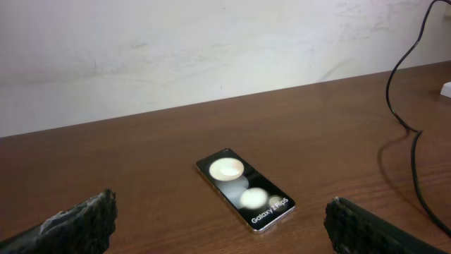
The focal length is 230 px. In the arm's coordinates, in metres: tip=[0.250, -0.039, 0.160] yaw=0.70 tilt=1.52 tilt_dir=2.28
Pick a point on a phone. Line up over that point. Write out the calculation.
Phone: at (261, 202)
Going straight down, the gripper lands: below the picture
Offset right in the picture ~ 0.029 m
Offset up in the picture ~ 0.156 m
Picture right, in the arm's axes = (cos(yaw), sin(yaw)) = (cos(0.70), sin(0.70)) = (0.765, 0.644)
Picture up, in the arm's axes = (-sin(yaw), cos(yaw)) = (-0.644, 0.765)
Move = offset right * picture right + offset up * picture up = 0.029 * (0.765, 0.644) + 0.156 * (-0.644, 0.765) = (-0.078, 0.138) m
Goal = tip + move = (0.250, -0.039) + (-0.078, 0.138) = (0.172, 0.099) m
Distance to move = sqrt((-0.078)**2 + 0.138**2) = 0.159 m
Lined up to begin with (within 0.02 m)? 0.159 >= 0.02, so no
